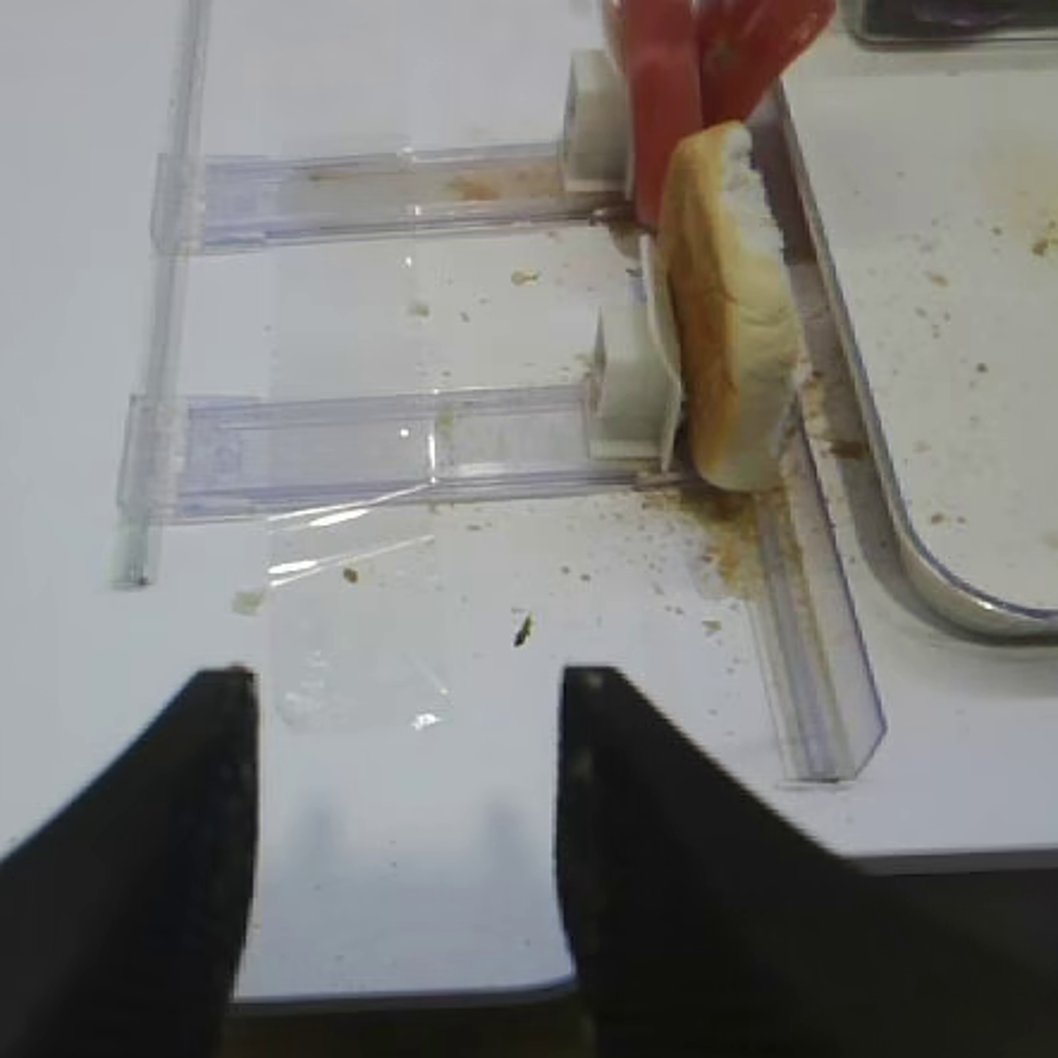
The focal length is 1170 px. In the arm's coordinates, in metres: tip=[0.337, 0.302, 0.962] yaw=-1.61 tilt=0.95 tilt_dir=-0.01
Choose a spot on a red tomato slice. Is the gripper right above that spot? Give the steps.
Red tomato slice: at (660, 56)
Where the gripper would land: (434, 1006)
Offset right in the image ≈ 0.068 m
Offset up in the image ≈ 0.225 m
Image right, in the arm's axes = (cos(yaw), sin(yaw)) = (cos(-1.61), sin(-1.61)) = (-0.039, -0.999)
Image up, in the arm's axes = (-sin(yaw), cos(yaw)) = (0.999, -0.039)
Move = offset right * image right + offset up * image up = 0.068 * (-0.039, -0.999) + 0.225 * (0.999, -0.039) = (0.222, -0.077) m
New position = tip + move = (0.337, 0.302) + (0.222, -0.077) = (0.559, 0.225) m
Distance to move = sqrt(0.222^2 + (-0.077)^2) = 0.235 m
Lined up (within 0.02 m)? 0.235 >= 0.02, so no
